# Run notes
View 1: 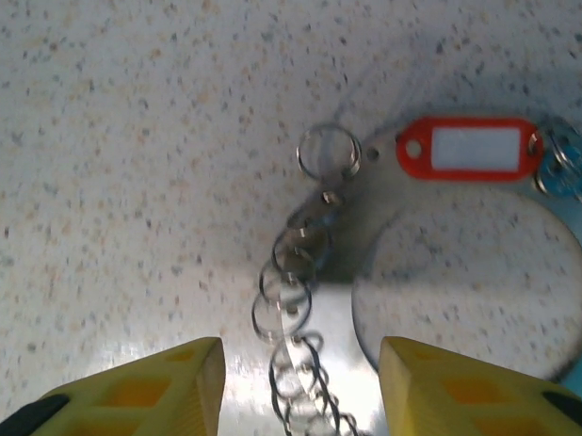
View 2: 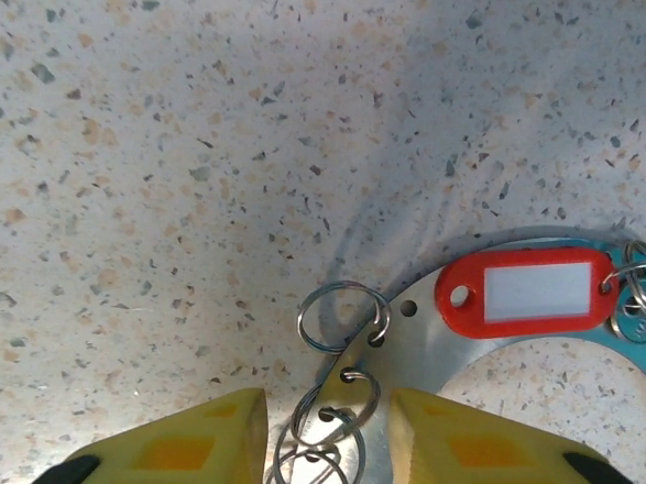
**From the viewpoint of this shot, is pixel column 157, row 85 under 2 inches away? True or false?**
False

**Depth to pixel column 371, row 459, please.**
4.5 inches

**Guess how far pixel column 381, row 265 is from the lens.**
4.3 inches

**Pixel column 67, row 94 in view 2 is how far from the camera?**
3.8 inches

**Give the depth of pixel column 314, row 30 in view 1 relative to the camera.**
5.3 inches

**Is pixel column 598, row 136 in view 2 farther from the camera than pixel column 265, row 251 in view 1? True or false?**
False

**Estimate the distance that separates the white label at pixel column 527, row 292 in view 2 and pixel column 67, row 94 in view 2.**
4.9 inches

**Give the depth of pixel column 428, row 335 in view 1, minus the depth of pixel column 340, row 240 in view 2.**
1.2 inches

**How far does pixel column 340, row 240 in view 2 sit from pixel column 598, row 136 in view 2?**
3.0 inches

